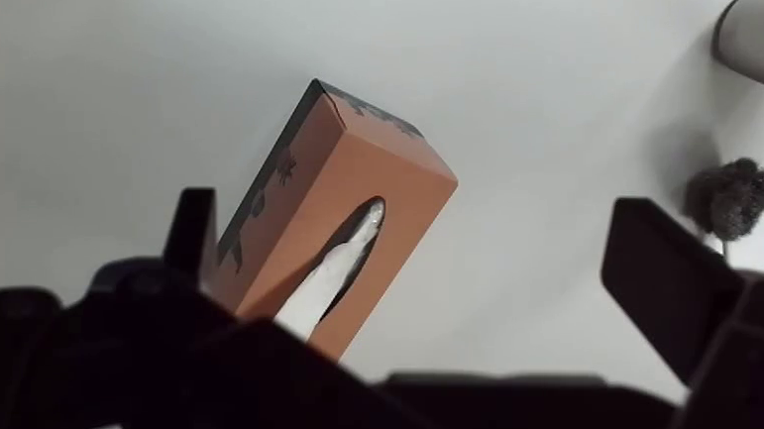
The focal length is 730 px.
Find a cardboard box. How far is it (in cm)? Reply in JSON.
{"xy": [351, 156], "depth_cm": 58.0}
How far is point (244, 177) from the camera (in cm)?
71.0
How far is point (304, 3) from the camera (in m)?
0.648
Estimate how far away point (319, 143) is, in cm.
60.7
